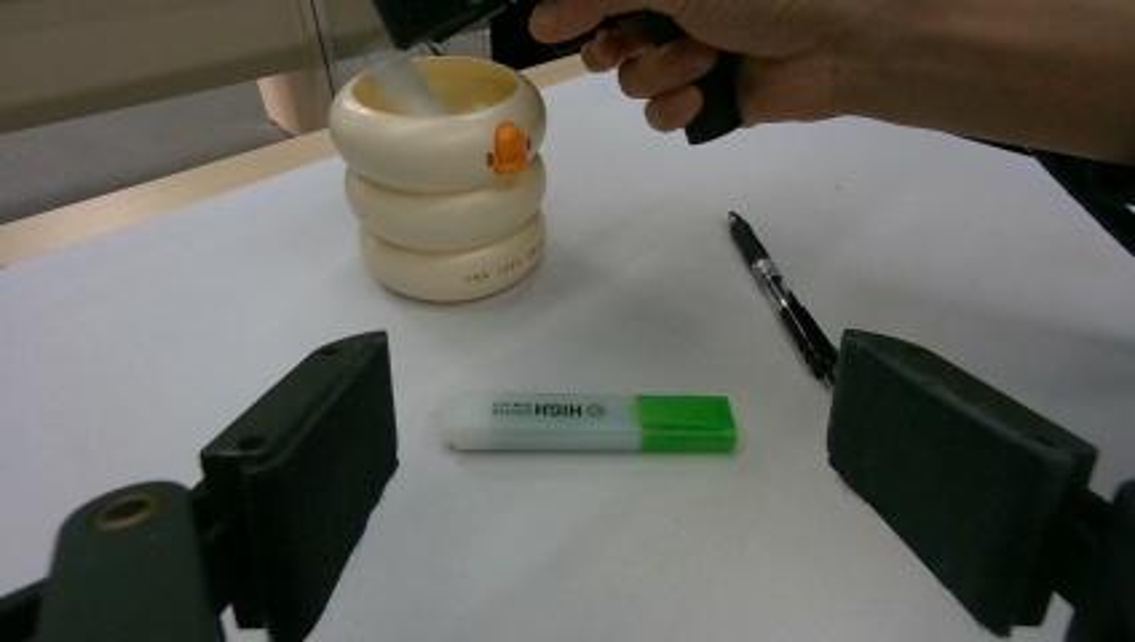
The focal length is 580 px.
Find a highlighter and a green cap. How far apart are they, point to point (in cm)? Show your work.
Highlighter: pixel (491, 421), depth ≈ 23.4 cm
Green cap: pixel (686, 423), depth ≈ 23.5 cm
Difference across the image ≈ 7.9 cm
Depth difference = 23.5 - 23.4 = 0.1 cm
Distance = sqrt(difference across the image^2 + depth difference^2) = sqrt(7.9^2 + 0.1^2) = 7.9 cm
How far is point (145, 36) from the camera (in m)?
1.32
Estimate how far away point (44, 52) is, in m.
1.22
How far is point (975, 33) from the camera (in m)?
0.20
